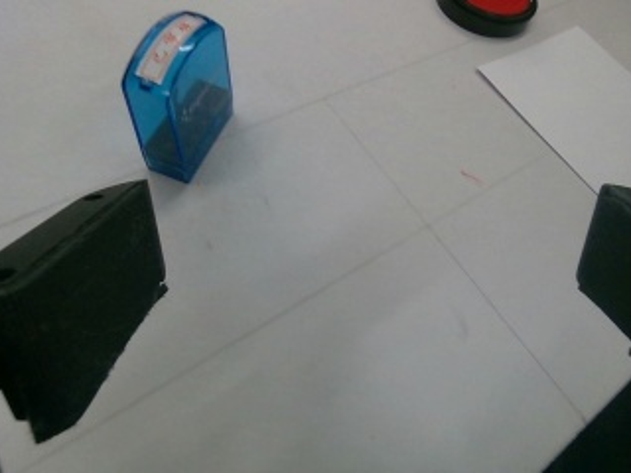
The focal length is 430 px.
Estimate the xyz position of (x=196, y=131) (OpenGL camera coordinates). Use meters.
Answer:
(-0.052, 0.046, -0.190)

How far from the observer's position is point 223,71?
194mm

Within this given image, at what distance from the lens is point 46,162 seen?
198mm

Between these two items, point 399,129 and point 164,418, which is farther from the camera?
point 399,129

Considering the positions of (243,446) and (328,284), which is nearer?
(243,446)

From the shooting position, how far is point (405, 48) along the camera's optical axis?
0.262 m

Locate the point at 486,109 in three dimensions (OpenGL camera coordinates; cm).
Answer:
(10.1, 7.5, -24.6)

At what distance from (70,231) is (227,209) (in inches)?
5.06

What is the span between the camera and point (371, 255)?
0.194 meters

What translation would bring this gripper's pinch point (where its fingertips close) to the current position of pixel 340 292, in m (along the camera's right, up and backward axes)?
(0.000, -0.029, -0.077)

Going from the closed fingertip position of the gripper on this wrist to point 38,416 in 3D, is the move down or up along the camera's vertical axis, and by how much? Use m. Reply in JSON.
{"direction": "down", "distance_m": 0.031}

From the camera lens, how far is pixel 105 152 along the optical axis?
0.204 meters

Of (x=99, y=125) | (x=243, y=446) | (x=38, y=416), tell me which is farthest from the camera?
(x=99, y=125)

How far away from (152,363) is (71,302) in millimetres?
106

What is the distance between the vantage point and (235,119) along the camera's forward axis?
222 mm

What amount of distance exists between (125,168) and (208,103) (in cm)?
4.9

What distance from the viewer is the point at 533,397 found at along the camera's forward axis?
0.566 feet

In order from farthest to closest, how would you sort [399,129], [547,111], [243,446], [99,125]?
[547,111]
[399,129]
[99,125]
[243,446]

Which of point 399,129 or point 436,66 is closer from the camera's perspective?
point 399,129

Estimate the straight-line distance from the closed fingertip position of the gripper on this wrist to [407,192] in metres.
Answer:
0.112

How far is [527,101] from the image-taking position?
0.252 m

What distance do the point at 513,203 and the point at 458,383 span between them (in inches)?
3.92

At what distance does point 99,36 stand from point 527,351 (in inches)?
10.55

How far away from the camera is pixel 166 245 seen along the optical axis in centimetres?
18.6

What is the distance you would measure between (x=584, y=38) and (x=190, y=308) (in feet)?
1.033

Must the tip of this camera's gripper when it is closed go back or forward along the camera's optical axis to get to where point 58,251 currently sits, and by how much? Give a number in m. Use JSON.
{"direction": "back", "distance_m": 0.042}

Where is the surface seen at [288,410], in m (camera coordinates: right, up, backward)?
(-0.010, -0.065, -0.160)
